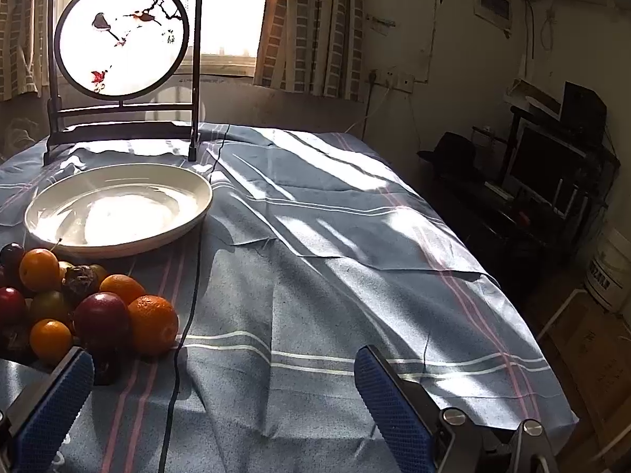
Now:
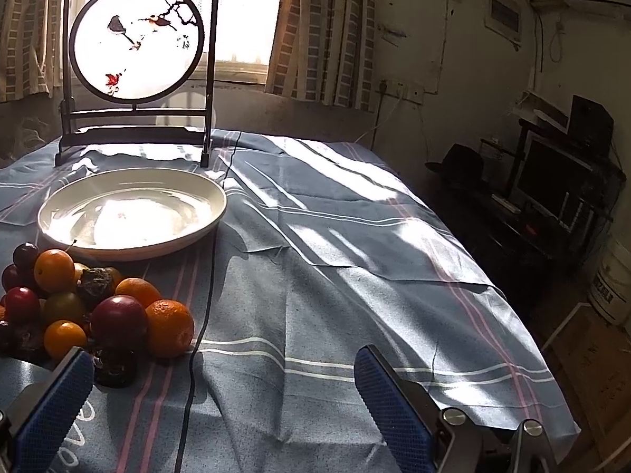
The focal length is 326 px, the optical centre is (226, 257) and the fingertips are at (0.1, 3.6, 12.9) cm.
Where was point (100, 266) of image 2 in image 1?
[85, 263]
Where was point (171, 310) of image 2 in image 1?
[154, 306]
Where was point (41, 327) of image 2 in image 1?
[27, 326]
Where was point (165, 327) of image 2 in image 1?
[148, 323]
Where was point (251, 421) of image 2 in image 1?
[235, 416]
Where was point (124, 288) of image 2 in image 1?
[107, 285]
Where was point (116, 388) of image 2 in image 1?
[101, 386]
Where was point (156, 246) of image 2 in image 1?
[141, 242]
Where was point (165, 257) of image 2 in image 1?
[150, 252]
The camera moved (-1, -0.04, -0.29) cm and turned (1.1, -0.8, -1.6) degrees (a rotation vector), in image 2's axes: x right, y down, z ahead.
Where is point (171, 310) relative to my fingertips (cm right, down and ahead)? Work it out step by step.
Match in image 1: (154, 306)
Lens distortion: small
Corrected for the turn = (154, 306) rotated by (-1.1, 0.8, 1.6) degrees = (157, 310)
Parallax in x = 157 - 171 = -14 px
Pixels from centre = 157 - 226 = -69 px
Depth = (focal length * move right - pixels from centre * move ahead) / parallax = (326 * (-1) - (-69) * (-0.29)) / (-14) = (-326 - 20.01) / (-14) = -346.01 / (-14) = 24.7 cm
Right of the camera = (x - centre x) * depth / focal length = (171 - 226) * 24.7 / 326 = -4.2 cm
Down from the camera = (y - centre y) * depth / focal length = (310 - 257) * 24.7 / 326 = 4.0 cm
Offset = (right, down, depth) - fingertips = (-4.2, 4.0, 24.7) - (0.1, 3.6, 12.9) = (-4.3, 0.4, 11.8) cm
Between the fingers? no
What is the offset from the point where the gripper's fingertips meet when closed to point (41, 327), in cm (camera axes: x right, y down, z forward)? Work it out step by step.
Match in image 1: (27, 326)
Lens distortion: too large to triangulate
Depth ≈ 23.5 cm
Right of the camera ≈ -15.4 cm
Down from the camera ≈ 5.8 cm
Offset = (right, down, depth) - fingertips = (-15.4, 5.8, 23.5) - (0.1, 3.6, 12.9) = (-15.5, 2.2, 10.6) cm
Between the fingers? no
